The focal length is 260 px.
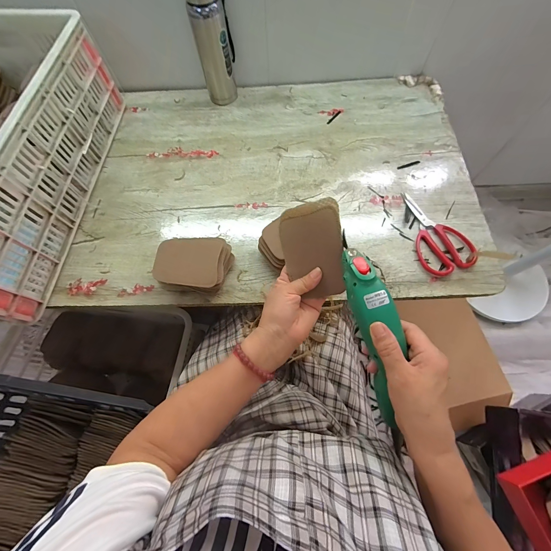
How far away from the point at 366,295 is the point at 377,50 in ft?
2.431

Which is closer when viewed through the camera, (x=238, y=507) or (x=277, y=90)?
(x=238, y=507)

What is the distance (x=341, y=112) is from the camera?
0.669 m

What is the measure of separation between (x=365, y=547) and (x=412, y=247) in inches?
17.98

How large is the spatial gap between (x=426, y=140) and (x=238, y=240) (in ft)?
1.665

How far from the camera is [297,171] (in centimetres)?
60.2

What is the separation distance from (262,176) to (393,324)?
1.481 ft

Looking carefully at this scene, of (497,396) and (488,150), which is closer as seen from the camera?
(497,396)

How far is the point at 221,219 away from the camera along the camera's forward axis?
0.558m

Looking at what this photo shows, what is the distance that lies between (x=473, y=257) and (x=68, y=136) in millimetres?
833

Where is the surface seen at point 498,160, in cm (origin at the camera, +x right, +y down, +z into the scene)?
(85.3, -44.0, 100.8)

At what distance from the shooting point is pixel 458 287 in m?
0.485

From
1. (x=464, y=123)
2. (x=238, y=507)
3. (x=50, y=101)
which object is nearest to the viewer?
(x=238, y=507)

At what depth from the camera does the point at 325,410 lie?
385 millimetres

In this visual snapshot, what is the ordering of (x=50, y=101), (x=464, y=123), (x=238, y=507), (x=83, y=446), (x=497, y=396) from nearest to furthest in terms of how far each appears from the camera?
(x=238, y=507)
(x=50, y=101)
(x=83, y=446)
(x=497, y=396)
(x=464, y=123)

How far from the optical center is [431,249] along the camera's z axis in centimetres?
51.3

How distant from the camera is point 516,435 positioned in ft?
2.130

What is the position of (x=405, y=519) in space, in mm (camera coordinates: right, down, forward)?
(107, 202, 218)

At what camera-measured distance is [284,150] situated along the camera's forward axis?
627 mm

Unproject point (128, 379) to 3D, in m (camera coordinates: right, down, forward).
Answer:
(-0.429, 0.302, 0.768)

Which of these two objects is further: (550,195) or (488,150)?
(550,195)

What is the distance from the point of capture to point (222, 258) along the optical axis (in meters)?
0.462

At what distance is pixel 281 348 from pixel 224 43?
668 millimetres
